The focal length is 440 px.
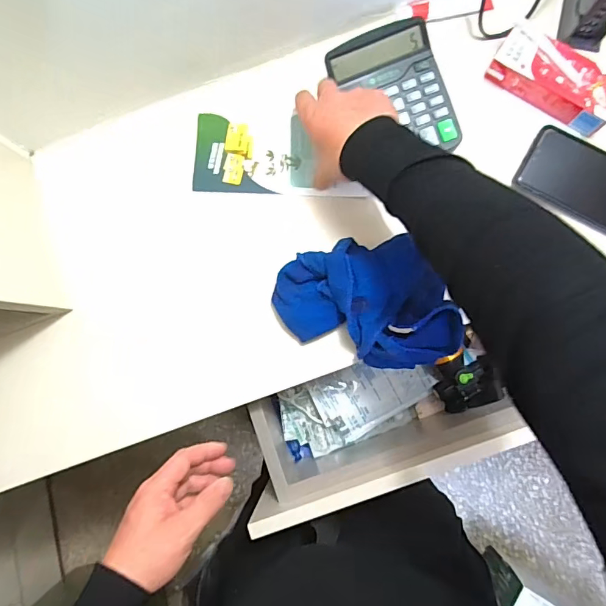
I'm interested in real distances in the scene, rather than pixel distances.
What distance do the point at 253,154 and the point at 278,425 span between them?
361 mm

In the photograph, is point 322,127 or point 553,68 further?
point 553,68

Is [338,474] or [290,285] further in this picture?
[338,474]

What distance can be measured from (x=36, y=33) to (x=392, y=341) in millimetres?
485

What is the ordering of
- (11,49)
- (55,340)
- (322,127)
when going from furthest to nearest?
1. (55,340)
2. (11,49)
3. (322,127)

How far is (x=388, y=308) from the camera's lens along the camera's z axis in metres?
0.453

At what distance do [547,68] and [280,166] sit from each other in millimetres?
307

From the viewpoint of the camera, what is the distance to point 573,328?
9.01 inches

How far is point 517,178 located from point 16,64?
21.71 inches

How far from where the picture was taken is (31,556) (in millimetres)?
1204

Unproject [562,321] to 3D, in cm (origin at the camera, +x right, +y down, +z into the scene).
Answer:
(13.7, 1.0, 23.3)

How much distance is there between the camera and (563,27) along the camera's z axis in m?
0.495

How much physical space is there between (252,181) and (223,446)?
29.8 centimetres

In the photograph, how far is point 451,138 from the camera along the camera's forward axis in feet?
1.597

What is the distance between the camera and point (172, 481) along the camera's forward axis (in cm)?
40.8

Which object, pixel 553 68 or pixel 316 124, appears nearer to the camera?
pixel 316 124

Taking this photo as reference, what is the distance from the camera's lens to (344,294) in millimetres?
454

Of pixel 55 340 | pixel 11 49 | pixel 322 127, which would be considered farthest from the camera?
pixel 55 340

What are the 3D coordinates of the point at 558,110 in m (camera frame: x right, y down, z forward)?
(0.281, -0.211, 0.477)

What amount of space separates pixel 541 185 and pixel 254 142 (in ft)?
1.265

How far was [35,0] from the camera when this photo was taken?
1.478 ft

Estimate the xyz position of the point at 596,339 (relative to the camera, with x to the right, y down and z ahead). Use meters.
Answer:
(0.148, 0.018, 0.222)

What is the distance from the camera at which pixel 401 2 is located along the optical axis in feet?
1.657
